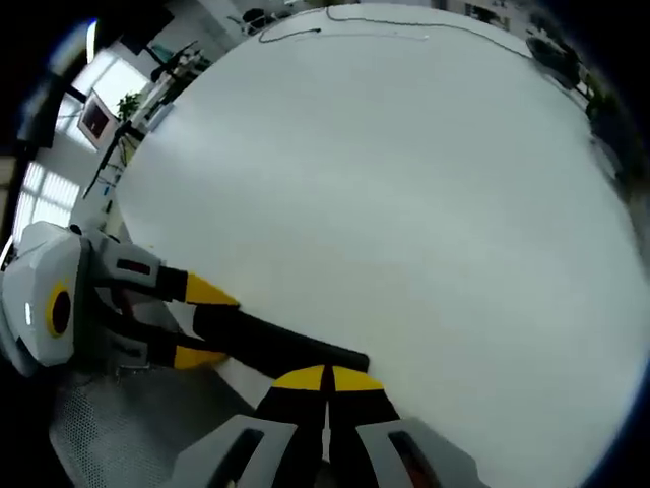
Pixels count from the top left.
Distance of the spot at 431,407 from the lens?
110 mm
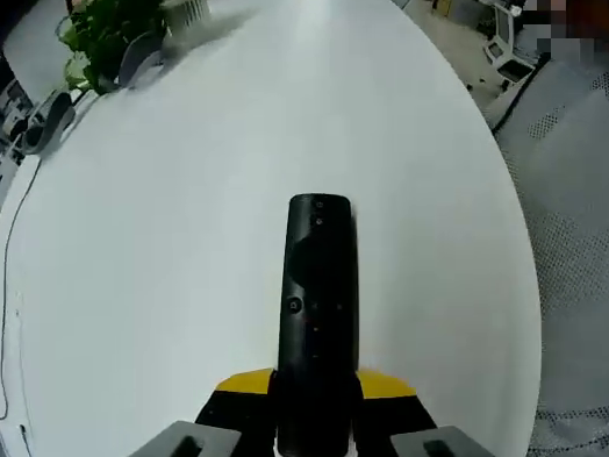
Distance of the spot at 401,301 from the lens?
132 mm
